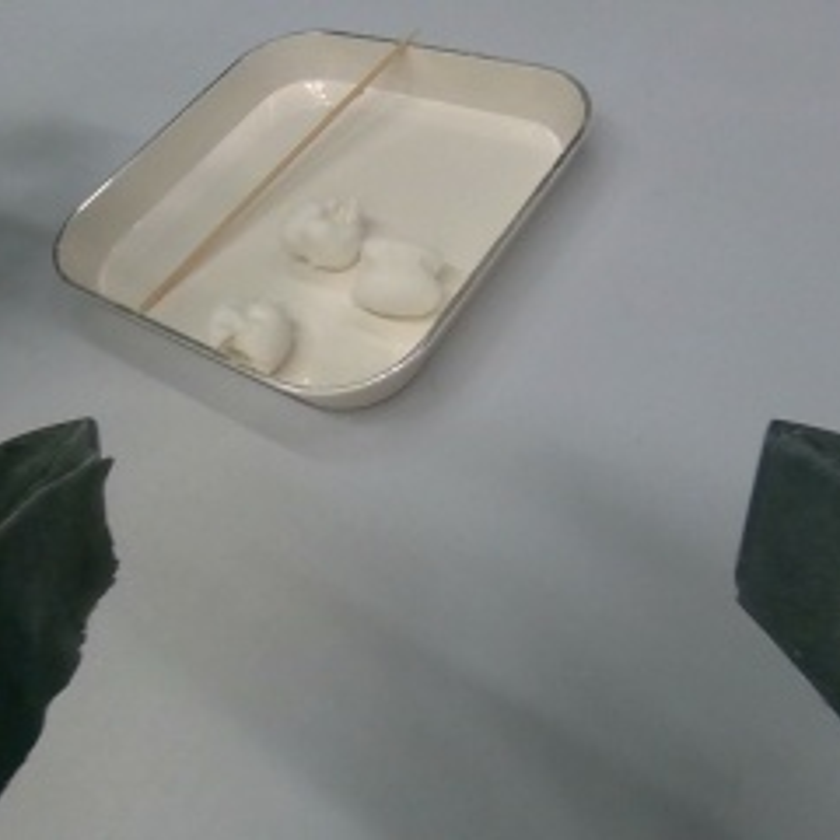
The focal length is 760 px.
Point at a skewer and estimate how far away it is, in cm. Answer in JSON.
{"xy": [183, 271], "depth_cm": 26.6}
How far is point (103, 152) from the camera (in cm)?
32.9
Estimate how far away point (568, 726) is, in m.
0.161
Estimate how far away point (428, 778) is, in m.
0.162
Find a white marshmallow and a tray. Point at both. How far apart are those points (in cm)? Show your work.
White marshmallow: pixel (250, 330), depth ~ 22.7 cm
Tray: pixel (446, 148), depth ~ 27.3 cm
Difference across the image ~ 9.6 cm
Depth difference = 27.3 - 22.7 = 4.6 cm
Straight-line distance = sqrt(difference across the image**2 + depth difference**2) = sqrt(9.6**2 + 4.6**2) = 10.6 cm
